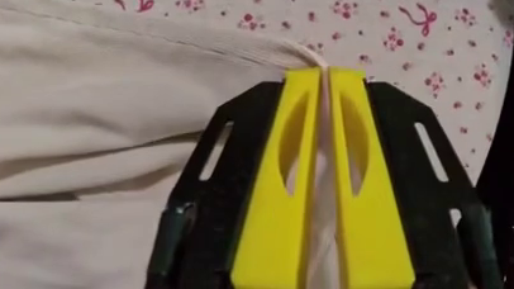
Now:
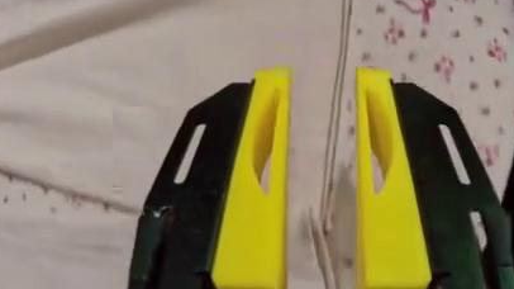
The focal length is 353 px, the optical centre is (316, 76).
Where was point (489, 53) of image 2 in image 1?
[475, 77]
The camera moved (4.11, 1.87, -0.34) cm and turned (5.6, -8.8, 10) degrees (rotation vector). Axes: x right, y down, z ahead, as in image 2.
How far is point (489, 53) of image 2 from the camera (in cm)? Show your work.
In image 1: (475, 77)
Lens distortion: too large to triangulate
Depth ~ 27.0 cm
